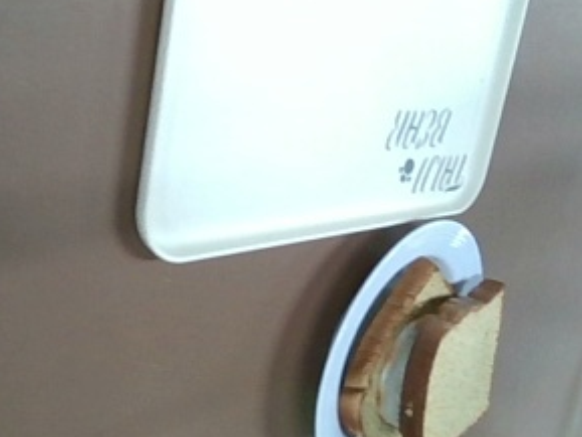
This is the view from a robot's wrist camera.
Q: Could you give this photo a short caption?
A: A sandwich on a plate sits beside a white tray on a brown surface.
Q: Where along the depth axis is the plate @ column 331, row 409, counting from the camera in m?
A: 0.564
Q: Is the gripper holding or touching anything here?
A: Nothing that can be seen
Q: In this picture, how far from the camera is point column 333, row 385 in m?
A: 0.556
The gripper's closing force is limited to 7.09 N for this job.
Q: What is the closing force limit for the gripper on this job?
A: The closing force limit is 7.09 N.
Q: Say which is more distant from the camera: point column 379, row 111 or point column 3, row 339.
A: point column 379, row 111
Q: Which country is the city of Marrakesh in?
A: Marrakesh is in Morocco.
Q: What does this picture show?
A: It shows a white tray with dark lettering and a pale plate holding a sandwich made with sliced bread, both on a brown surface.
Q: Find the distance between point column 158, row 359 and the camera. In m, please.
A: 0.454
